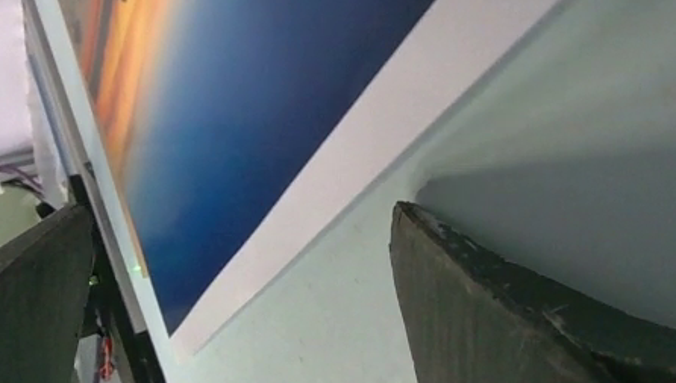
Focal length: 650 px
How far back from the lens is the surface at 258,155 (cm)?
Its depth is about 20.9 cm.
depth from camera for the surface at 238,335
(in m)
The depth is 0.273 m.
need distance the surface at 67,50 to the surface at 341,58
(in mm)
Approximately 380 mm.
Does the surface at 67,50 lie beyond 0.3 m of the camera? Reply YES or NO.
YES
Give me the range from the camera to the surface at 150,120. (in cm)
The surface at 150,120 sits about 30.4 cm away.
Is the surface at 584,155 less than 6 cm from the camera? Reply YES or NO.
NO
